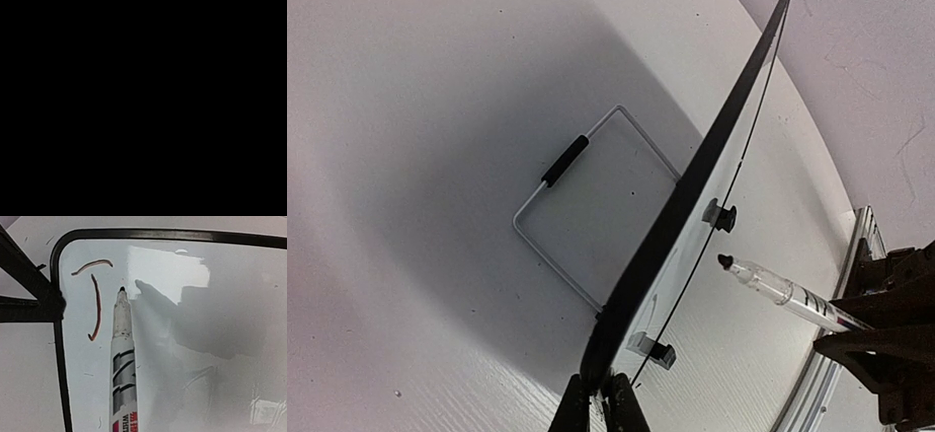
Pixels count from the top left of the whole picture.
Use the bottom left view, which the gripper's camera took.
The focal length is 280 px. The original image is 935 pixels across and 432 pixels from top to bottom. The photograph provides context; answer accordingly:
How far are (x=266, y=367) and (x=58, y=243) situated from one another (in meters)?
0.138

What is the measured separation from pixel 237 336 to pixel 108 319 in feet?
0.238

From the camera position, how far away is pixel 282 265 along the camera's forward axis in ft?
0.418

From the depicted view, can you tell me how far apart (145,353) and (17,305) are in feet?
0.267

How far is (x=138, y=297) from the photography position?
0.152 meters

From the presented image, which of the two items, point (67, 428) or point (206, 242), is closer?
point (206, 242)

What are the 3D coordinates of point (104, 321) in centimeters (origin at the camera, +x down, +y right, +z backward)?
(-0.2, -2.3, -16.2)

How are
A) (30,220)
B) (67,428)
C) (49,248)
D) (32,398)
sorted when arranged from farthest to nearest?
(30,220)
(49,248)
(32,398)
(67,428)

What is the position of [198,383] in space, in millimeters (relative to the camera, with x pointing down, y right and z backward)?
(35, 32, -159)

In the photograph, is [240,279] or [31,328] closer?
[240,279]

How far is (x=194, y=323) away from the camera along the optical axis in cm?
14.9

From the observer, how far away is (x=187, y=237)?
0.133m

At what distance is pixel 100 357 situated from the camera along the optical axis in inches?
6.70

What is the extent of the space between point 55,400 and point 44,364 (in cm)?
5.3

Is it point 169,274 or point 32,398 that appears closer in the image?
point 169,274

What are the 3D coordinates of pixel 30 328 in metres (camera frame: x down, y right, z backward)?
(0.007, -0.155, -0.363)

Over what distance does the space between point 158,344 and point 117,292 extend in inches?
1.47

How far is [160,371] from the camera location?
0.162 metres

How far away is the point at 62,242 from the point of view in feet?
0.500

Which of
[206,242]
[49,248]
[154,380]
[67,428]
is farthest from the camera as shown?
[49,248]

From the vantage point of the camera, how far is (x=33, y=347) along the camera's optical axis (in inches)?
13.50

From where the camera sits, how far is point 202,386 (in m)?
0.159

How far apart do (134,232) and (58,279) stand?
0.055 meters
